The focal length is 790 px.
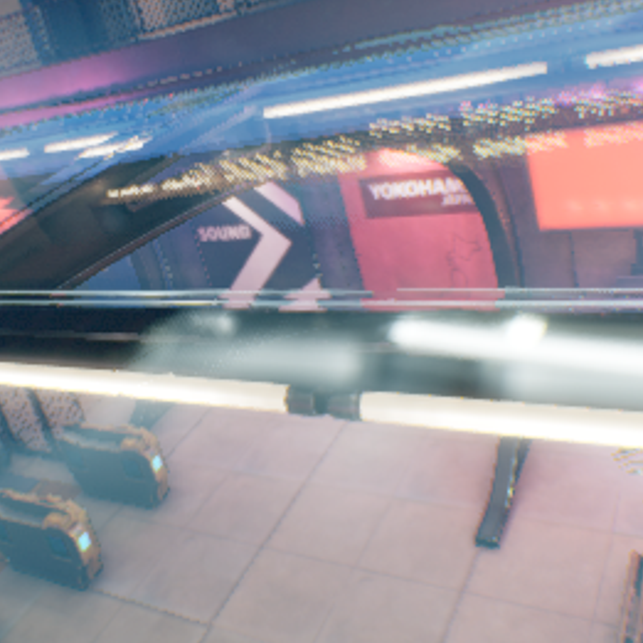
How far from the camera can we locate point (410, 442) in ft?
45.3

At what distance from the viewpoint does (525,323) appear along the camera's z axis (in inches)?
87.9

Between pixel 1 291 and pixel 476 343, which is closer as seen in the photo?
pixel 476 343

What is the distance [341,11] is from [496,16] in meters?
2.47

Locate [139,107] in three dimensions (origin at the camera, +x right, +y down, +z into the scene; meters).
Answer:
(-2.53, -2.97, 10.35)

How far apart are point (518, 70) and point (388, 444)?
372 inches

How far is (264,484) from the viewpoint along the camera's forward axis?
44.5 ft

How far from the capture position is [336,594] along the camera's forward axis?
11151 mm

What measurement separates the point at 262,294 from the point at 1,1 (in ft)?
52.7

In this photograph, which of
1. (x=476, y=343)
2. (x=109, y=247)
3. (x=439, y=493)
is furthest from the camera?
(x=439, y=493)

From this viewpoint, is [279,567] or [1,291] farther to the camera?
[279,567]

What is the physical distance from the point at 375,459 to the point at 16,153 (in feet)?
27.1

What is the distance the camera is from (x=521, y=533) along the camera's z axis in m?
11.5

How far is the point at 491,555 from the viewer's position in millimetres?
11287

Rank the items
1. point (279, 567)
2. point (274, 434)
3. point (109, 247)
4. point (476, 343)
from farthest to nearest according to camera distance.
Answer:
point (274, 434) > point (279, 567) > point (109, 247) > point (476, 343)

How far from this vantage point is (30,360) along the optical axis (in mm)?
3234

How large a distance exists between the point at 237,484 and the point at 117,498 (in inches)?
87.5

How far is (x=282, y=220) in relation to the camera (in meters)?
15.1

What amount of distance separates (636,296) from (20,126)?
955cm

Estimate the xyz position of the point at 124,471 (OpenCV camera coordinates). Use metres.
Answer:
(-3.45, 2.53, 13.45)

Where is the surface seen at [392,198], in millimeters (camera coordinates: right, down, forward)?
(1151, -2201, 13901)

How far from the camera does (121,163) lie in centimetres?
470

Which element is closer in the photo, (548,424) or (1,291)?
(548,424)
